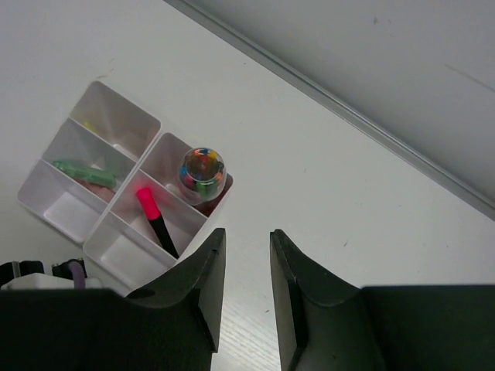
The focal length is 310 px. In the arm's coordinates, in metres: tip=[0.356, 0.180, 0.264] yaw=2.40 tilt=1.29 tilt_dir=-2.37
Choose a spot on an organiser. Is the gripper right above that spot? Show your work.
Organiser: at (112, 227)
Spot straight below the gripper: (205, 292)
Offset right in the image ≈ -0.117 m
Offset up in the image ≈ 0.066 m
Image right, in the arm's axes = (cos(yaw), sin(yaw)) = (cos(2.40), sin(2.40)) = (-0.737, 0.675)
Image up, in the arm's axes = (-sin(yaw), cos(yaw)) = (-0.675, -0.737)
Move = offset right · image right + offset up · image up = -0.117 · (-0.737, 0.675) + 0.066 · (-0.675, -0.737) = (0.042, -0.128) m
Target = tip + move = (0.356, 0.180) + (0.042, -0.128) = (0.398, 0.052) m
Length of the move = √(0.042² + (-0.128)²) = 0.135 m
Lined up (within 0.02 m)? 0.135 ≥ 0.02, so no
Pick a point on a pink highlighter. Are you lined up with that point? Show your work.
Pink highlighter: at (151, 212)
Spot straight below the gripper: (205, 292)
Offset right in the image ≈ -0.071 m
Offset up in the image ≈ 0.081 m
Image right, in the arm's axes = (cos(yaw), sin(yaw)) = (cos(2.40), sin(2.40)) = (-0.737, 0.675)
Image up, in the arm's axes = (-sin(yaw), cos(yaw)) = (-0.675, -0.737)
Move = offset right · image right + offset up · image up = -0.071 · (-0.737, 0.675) + 0.081 · (-0.675, -0.737) = (-0.002, -0.108) m
Target = tip + move = (0.356, 0.180) + (-0.002, -0.108) = (0.354, 0.072) m
Length of the move = √((-0.002)² + (-0.108)²) = 0.108 m
Lined up (within 0.02 m)? 0.108 ≥ 0.02, so no
